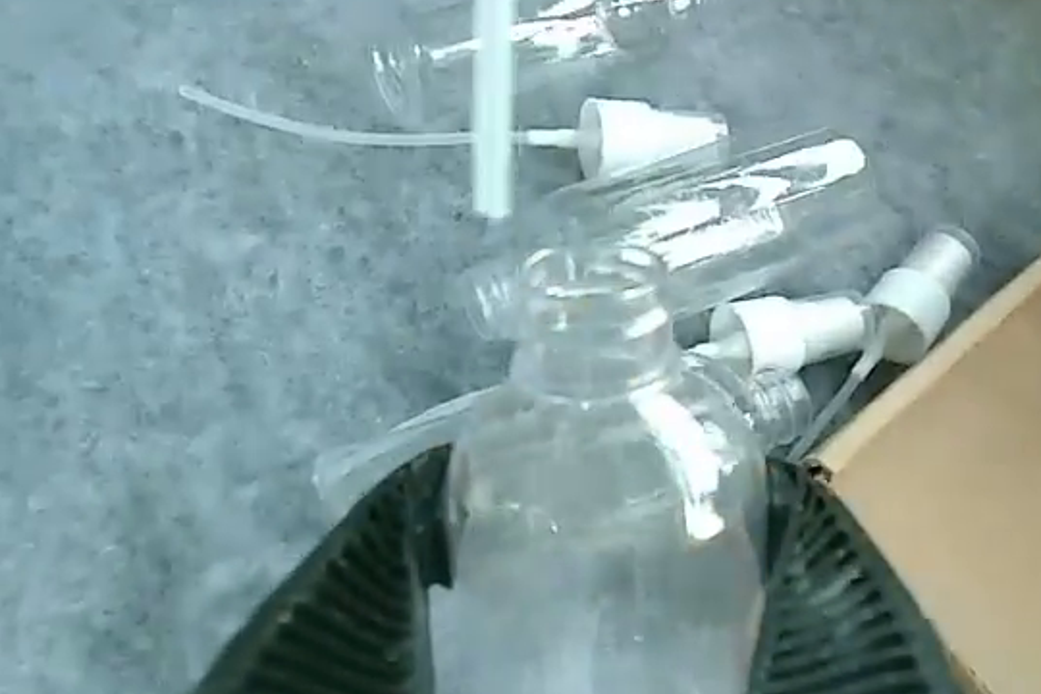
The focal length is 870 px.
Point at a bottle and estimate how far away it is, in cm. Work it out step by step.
Position in the image: (608, 473)
Edge pixels: (447, 508), (763, 513)
Span in the image = √((763 - 447)² + (513 - 508)²) = 316 px
Actual span ≈ 4.3 cm
Depth = focal length × actual span / span in the image = 870 × 4.3 / 316 = 11.8 cm
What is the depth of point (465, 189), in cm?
24.4
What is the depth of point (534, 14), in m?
0.282
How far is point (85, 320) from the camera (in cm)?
20.1
